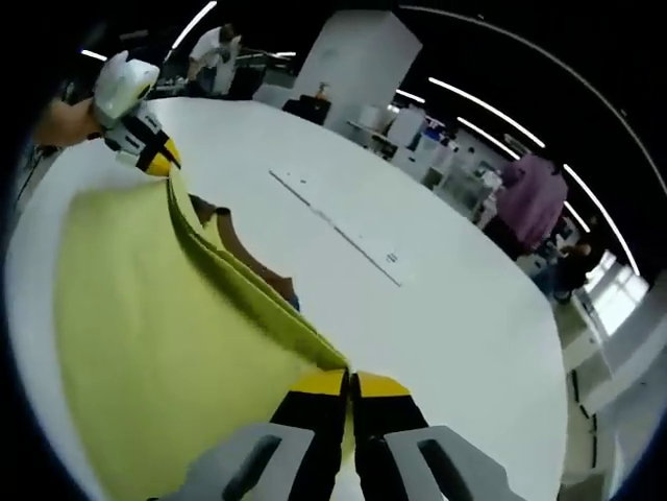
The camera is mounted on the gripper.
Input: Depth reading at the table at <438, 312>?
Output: ~0.245 metres
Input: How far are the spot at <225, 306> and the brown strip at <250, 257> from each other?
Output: ~0.063 metres
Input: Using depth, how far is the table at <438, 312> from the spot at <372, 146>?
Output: ~3.028 metres
